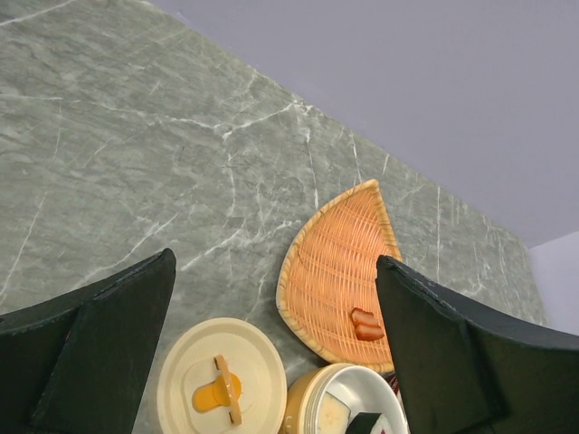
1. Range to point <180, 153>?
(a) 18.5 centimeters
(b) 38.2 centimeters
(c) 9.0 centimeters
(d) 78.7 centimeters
b
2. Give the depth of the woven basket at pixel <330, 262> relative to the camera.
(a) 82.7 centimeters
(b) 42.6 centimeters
b
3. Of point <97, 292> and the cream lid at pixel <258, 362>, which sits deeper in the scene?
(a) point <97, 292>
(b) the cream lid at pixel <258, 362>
b
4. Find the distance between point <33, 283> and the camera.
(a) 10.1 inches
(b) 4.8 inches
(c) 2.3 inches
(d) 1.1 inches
a
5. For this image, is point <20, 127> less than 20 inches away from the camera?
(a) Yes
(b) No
a
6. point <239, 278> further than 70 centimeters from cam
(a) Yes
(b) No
b
